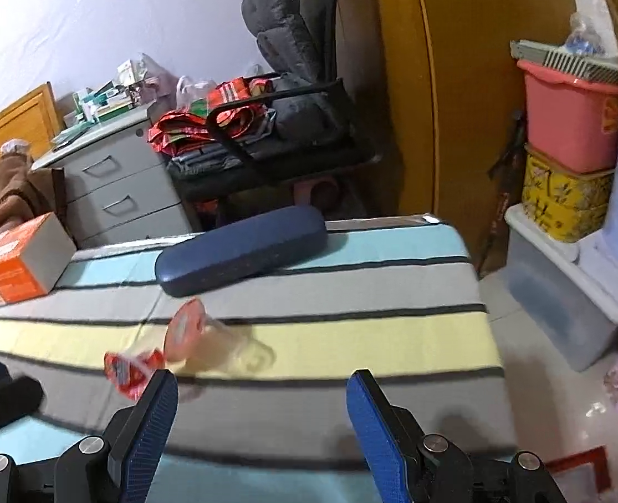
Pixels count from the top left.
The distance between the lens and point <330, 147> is 29.7 inches.
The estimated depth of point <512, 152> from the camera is 27.0 inches.
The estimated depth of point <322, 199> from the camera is 49.0 inches.
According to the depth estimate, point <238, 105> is 24.3 inches from the camera.
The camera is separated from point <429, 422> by 6.1 inches.
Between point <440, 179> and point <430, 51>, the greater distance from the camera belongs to point <440, 179>.
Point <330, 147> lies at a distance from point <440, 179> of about 10.1 inches.
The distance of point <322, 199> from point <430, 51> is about 29.5 inches.
